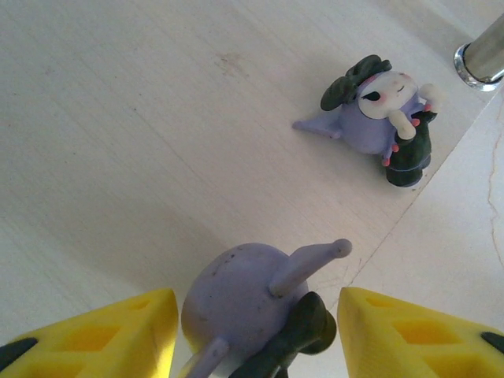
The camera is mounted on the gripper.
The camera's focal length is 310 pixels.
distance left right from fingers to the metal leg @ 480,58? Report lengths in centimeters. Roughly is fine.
Approximately 12 cm right.
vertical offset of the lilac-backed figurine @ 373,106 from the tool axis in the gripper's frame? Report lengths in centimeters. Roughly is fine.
It's 5 cm up in the gripper's frame.
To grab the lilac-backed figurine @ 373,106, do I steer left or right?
Right, judging by the image.
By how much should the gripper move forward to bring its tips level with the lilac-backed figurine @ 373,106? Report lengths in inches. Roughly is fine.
The lilac-backed figurine @ 373,106: 2 in.
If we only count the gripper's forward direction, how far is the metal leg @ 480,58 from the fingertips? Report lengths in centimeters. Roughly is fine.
Looks like 11 cm.
